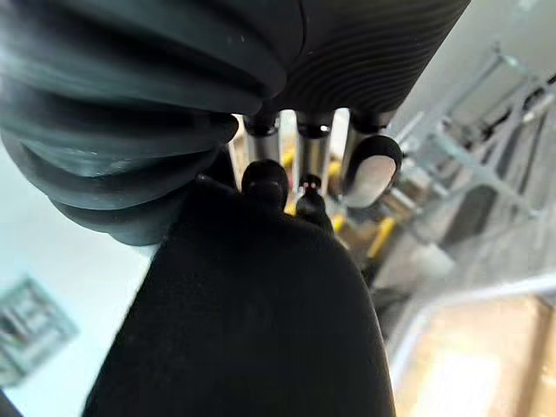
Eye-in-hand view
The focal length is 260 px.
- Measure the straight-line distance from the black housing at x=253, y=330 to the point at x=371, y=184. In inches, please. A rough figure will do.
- 3 in.
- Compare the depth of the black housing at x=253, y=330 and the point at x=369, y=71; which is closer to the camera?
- The black housing at x=253, y=330.
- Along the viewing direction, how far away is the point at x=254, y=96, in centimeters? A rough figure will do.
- 6 cm.
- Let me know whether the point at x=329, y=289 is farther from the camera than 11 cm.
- No.
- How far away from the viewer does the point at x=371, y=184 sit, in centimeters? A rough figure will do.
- 11 cm.
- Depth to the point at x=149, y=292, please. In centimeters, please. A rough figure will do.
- 5 cm.
